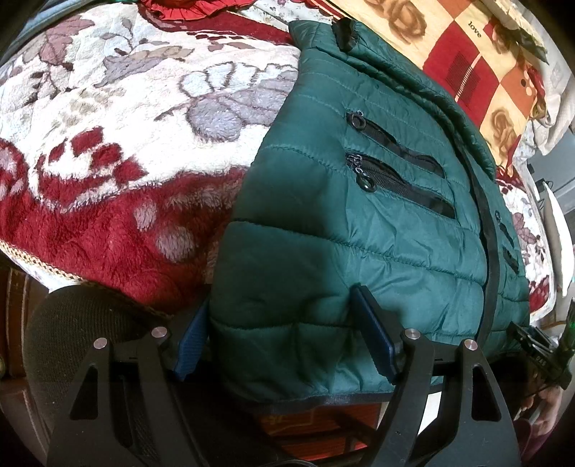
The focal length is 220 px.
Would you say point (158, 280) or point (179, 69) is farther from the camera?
point (179, 69)
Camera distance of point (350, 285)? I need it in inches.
4.1
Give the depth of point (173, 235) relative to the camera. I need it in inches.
4.3
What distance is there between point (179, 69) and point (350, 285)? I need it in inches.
9.3
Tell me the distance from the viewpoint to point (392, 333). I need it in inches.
2.8
